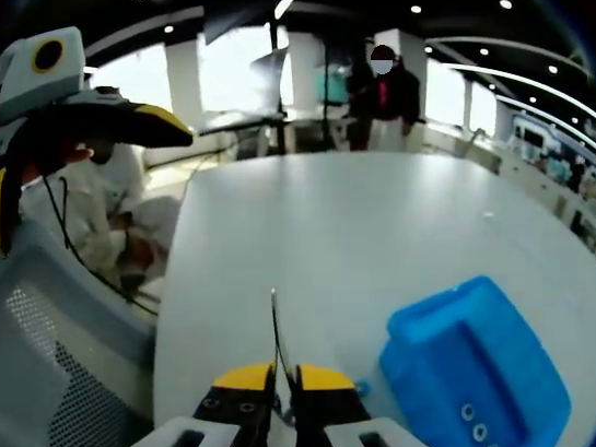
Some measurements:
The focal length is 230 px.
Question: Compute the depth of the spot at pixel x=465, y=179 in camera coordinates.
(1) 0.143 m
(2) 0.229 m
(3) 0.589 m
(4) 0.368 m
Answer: (3) 0.589 m

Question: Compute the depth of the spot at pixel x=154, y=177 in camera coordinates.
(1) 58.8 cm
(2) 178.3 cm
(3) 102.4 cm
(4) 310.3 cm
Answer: (4) 310.3 cm

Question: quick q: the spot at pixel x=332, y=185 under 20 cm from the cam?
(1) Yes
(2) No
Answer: (2) No

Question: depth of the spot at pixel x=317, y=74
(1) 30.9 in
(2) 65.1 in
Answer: (2) 65.1 in

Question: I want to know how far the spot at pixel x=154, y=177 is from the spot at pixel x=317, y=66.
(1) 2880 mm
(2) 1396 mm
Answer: (1) 2880 mm

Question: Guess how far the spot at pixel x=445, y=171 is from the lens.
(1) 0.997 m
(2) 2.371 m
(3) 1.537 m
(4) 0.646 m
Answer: (4) 0.646 m

